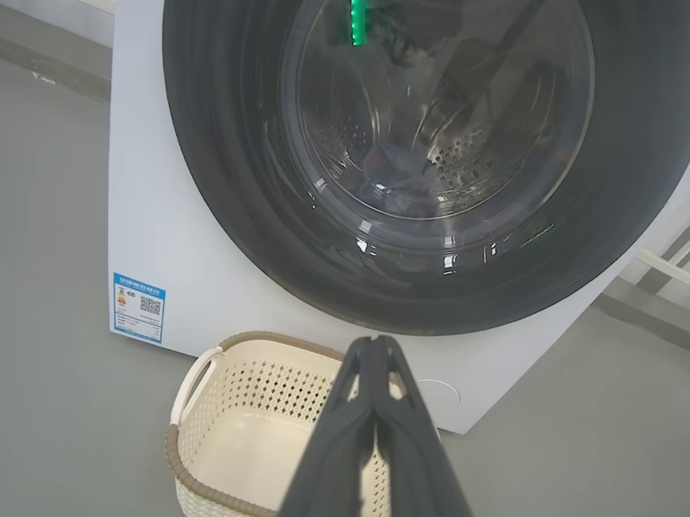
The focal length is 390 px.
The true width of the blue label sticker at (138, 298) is 6.9 cm.
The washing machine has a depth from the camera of 42.7 cm.
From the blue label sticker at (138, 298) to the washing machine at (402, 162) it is 38.9 cm.
